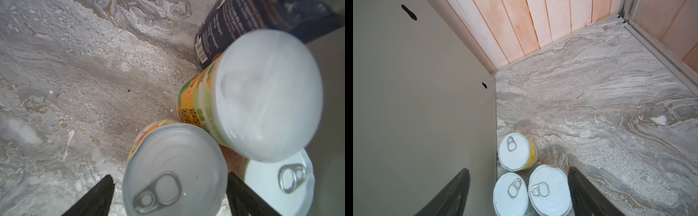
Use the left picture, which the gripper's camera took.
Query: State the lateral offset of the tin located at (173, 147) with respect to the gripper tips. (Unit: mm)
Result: right: 4 mm
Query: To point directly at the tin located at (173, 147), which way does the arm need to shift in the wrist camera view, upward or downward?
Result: up
